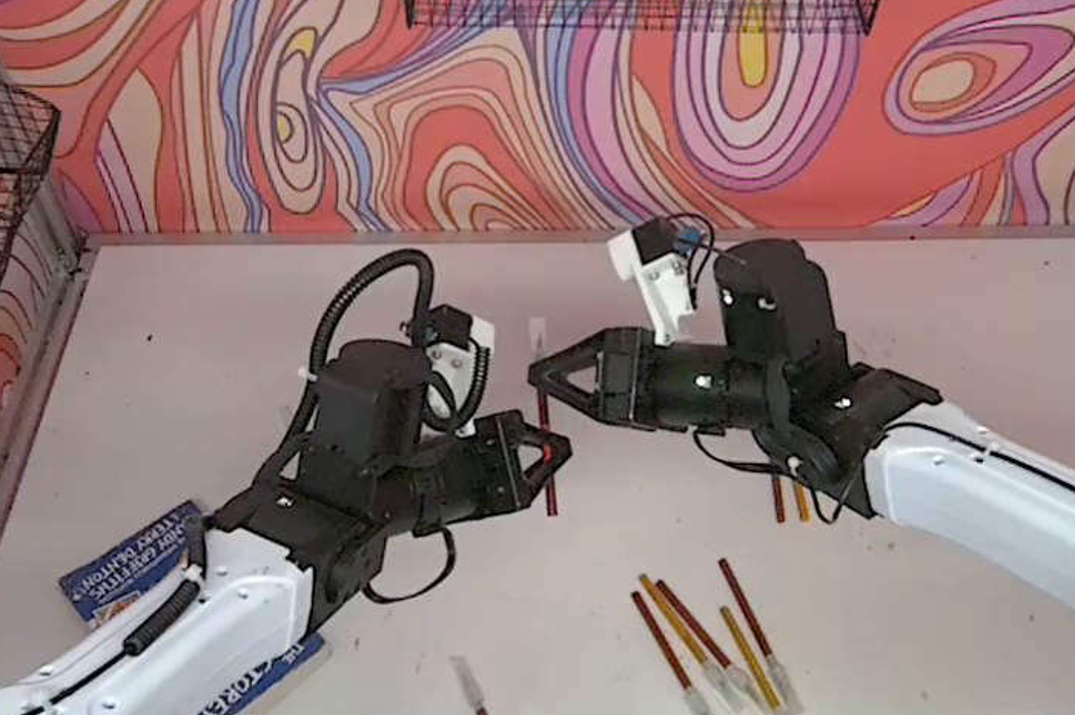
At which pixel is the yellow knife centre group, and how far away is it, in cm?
(645, 580), 96.6 cm
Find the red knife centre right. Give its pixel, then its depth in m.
(783, 682), 0.906 m
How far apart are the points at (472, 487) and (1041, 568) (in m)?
0.34
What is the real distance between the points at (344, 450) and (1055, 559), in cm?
38.2
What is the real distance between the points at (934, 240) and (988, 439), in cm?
70.4
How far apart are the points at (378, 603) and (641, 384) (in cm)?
21.9
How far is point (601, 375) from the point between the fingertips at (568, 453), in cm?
8.4
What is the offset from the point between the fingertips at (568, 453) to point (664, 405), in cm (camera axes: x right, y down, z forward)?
6.3, -3.9, -7.6
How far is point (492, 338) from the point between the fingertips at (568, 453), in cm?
10.8
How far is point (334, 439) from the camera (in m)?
0.65
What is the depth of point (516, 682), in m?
0.91
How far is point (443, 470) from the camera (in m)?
0.72
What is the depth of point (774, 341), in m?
0.68
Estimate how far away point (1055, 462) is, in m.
0.58
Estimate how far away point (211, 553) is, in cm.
58.8
